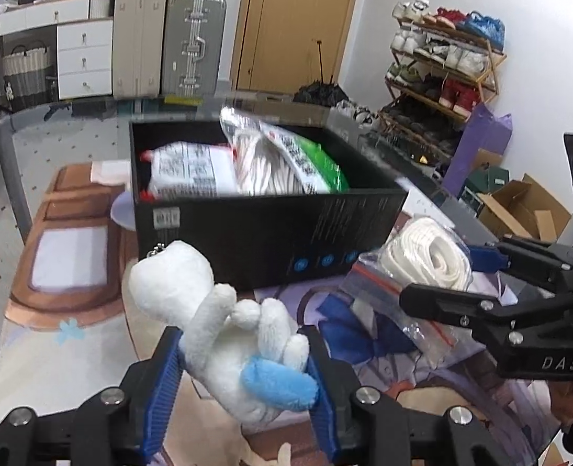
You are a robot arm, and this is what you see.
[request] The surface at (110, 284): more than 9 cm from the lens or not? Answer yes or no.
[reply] yes
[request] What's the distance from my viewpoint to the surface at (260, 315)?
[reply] roughly 10.8 cm
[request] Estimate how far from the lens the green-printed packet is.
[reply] roughly 23.4 cm
